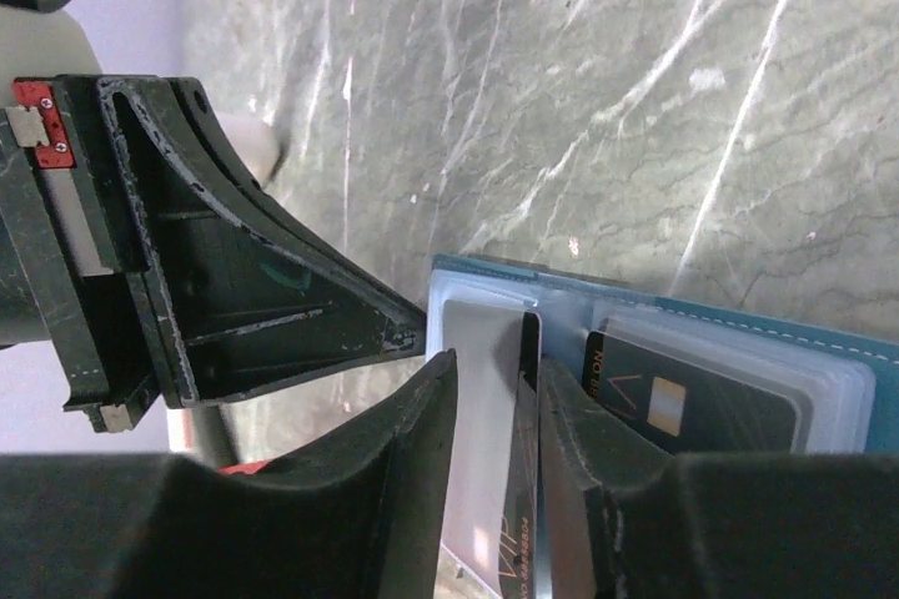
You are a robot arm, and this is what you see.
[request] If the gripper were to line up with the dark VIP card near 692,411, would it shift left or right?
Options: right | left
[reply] right
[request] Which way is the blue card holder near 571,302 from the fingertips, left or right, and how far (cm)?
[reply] 2.0 cm to the right
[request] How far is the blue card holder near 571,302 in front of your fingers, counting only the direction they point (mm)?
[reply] 8 mm
